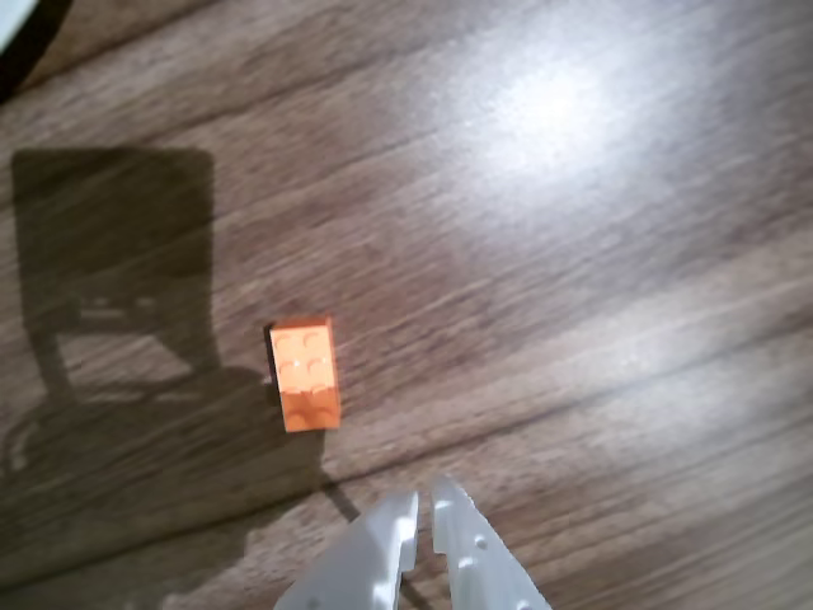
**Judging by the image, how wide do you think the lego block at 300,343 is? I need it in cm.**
1.8 cm

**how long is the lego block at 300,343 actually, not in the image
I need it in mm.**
35 mm

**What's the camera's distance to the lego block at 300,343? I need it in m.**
0.131 m

